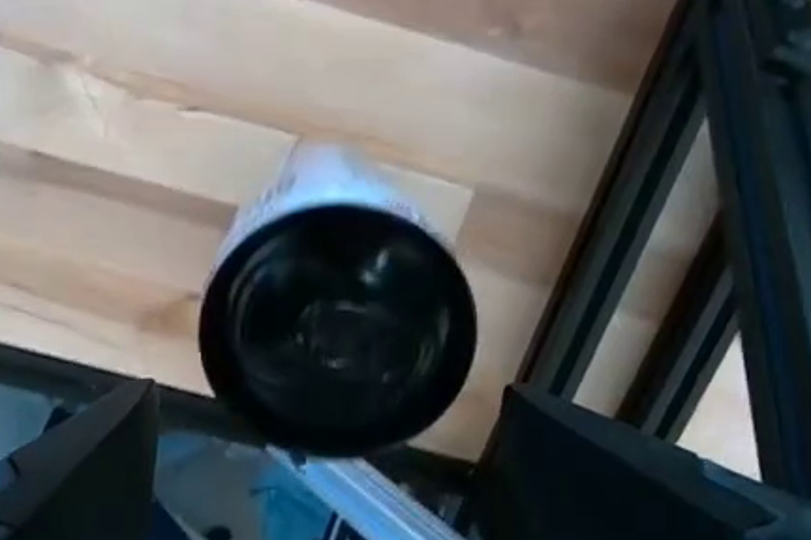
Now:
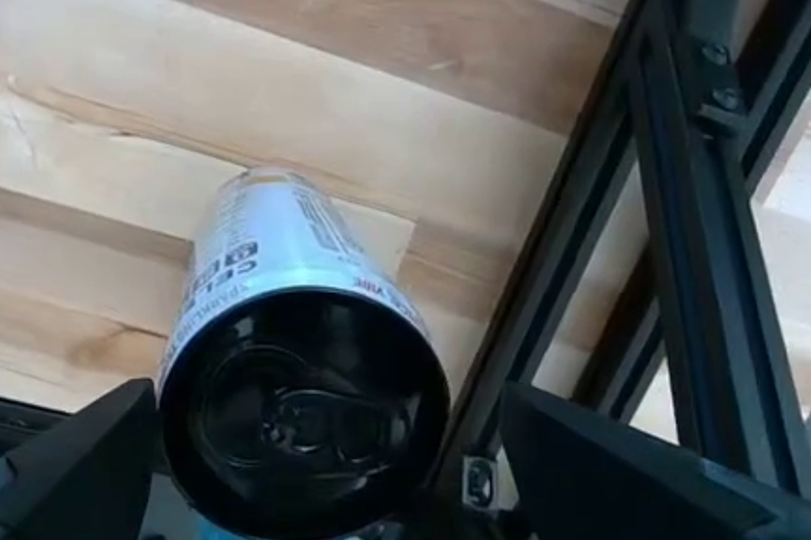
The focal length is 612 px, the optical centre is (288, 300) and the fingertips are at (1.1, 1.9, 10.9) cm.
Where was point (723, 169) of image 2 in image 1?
[800, 115]
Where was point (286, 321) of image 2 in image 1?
[319, 239]
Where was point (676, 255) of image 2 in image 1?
[748, 213]
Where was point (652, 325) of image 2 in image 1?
[724, 297]
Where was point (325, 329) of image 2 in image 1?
[355, 247]
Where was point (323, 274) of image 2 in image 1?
[354, 194]
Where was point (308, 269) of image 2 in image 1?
[340, 189]
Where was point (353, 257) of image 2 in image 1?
[386, 188]
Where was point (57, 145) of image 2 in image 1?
[128, 121]
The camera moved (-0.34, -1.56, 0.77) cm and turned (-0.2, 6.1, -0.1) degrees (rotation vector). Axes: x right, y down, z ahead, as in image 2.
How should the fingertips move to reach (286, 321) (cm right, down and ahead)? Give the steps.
Same point in image 1: (319, 239)
Lens distortion: small
Corrected for the turn = (319, 239) rotated by (0.2, -6.1, 0.1) degrees = (254, 237)
Shift in y = 237 − 321 = -84 px
Pixels from centre = 237 − 300 = -63 px
Depth = (focal length × move down − pixels from centre × move ahead) / shift = (612 × (-1.56) − (-63) × 0.77) / (-84) = (-954.72 − (-48.51)) / (-84) = -906.21 / (-84) = 10.8 cm
Right of the camera = (x − centre x) × depth / focal length = (286 − 288) × 10.8 / 612 = 0.0 cm
Down from the camera = (y − centre y) × depth / focal length = (321 − 300) × 10.8 / 612 = 0.4 cm
From the fingertips = (right, down, depth) − fingertips = (0.0, 0.4, 10.8) − (1.1, 1.9, 10.9) = (-1.1, -1.5, -0.1) cm
Between the fingers? maybe
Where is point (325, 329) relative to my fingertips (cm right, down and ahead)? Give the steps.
Same point in image 1: (355, 247)
Lens distortion: small
Corrected for the turn = (355, 247) rotated by (0.2, -6.1, 0.1) degrees = (290, 245)
Shift in y = 245 − 329 = -84 px
Pixels from centre = 245 − 300 = -55 px
Depth = (focal length × move down − pixels from centre × move ahead) / shift = (612 × (-1.56) − (-55) × 0.77) / (-84) = (-954.72 − (-42.35)) / (-84) = -912.37 / (-84) = 10.9 cm
Right of the camera = (x − centre x) × depth / focal length = (325 − 288) × 10.9 / 612 = 0.7 cm
Down from the camera = (y − centre y) × depth / focal length = (329 − 300) × 10.9 / 612 = 0.5 cm
From the fingertips = (right, down, depth) − fingertips = (0.7, 0.5, 10.9) − (1.1, 1.9, 10.9) = (-0.4, -1.4, 0.0) cm
Between the fingers? maybe
